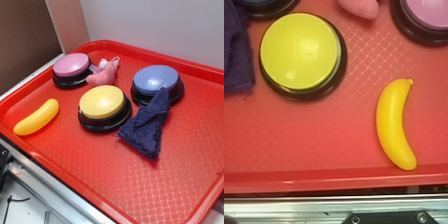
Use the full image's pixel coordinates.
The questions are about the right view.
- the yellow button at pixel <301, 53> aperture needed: 8.0 cm
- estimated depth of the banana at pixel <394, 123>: 28.8 cm
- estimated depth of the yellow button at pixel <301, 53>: 27.6 cm
